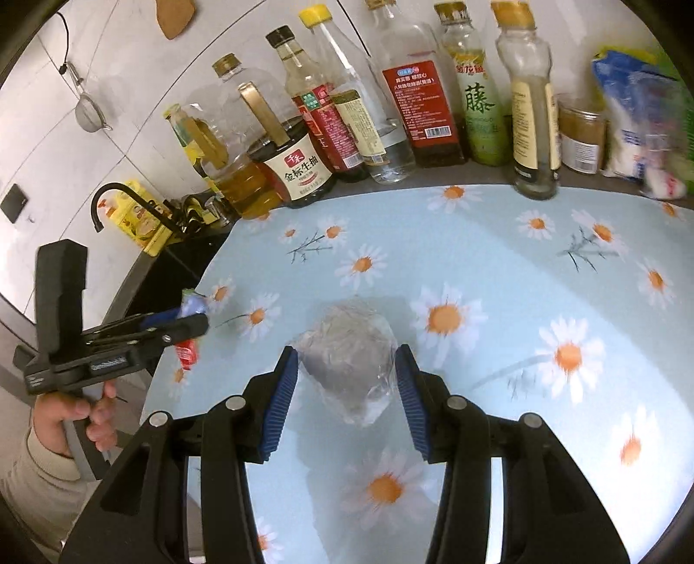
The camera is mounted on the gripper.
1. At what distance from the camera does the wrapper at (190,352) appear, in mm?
191 millimetres
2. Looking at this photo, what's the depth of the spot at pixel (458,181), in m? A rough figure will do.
0.28 metres
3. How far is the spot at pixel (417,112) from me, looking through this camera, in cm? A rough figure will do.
25 centimetres
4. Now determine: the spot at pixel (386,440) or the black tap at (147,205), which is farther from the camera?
the black tap at (147,205)
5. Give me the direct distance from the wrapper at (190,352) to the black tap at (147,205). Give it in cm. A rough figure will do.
62 centimetres
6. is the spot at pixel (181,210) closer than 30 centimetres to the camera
no
